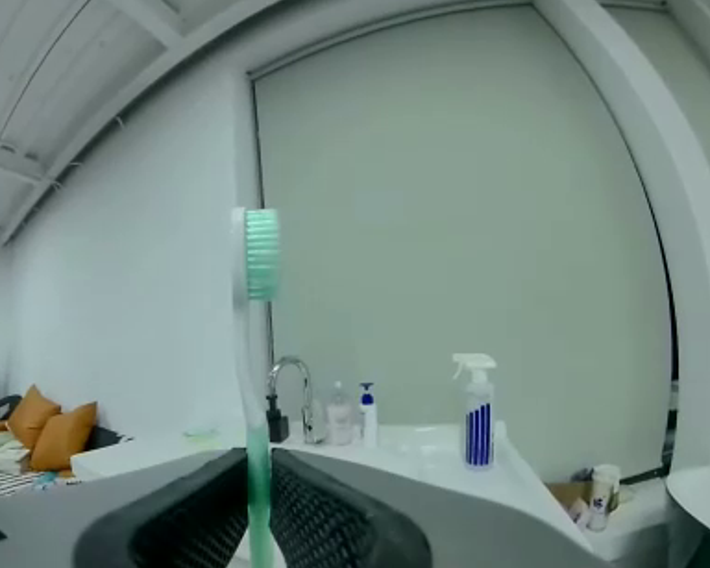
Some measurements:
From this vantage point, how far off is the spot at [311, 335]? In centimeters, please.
103.3 centimeters
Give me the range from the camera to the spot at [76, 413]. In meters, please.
0.901 meters
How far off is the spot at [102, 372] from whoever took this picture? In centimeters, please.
102.9 centimeters
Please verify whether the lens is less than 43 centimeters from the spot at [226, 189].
no
